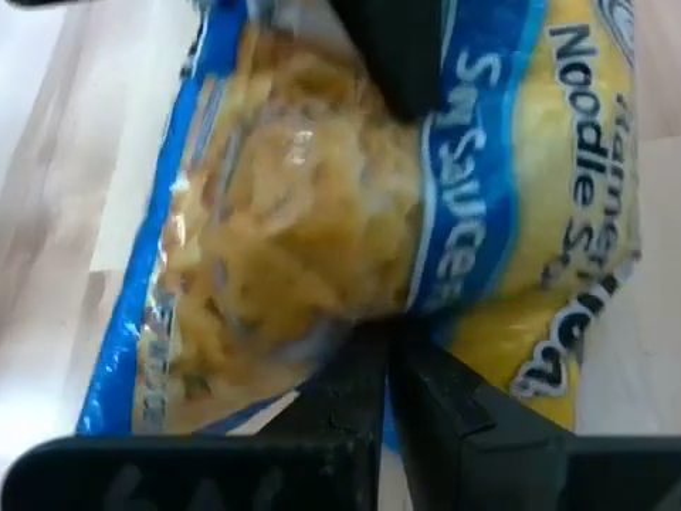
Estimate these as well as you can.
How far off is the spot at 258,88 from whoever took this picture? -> About 7.7 centimetres.
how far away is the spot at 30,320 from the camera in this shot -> About 16.5 centimetres.
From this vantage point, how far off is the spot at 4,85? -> About 23.1 centimetres.
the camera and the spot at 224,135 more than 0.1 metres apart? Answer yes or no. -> No.
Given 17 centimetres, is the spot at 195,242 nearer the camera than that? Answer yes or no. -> Yes.
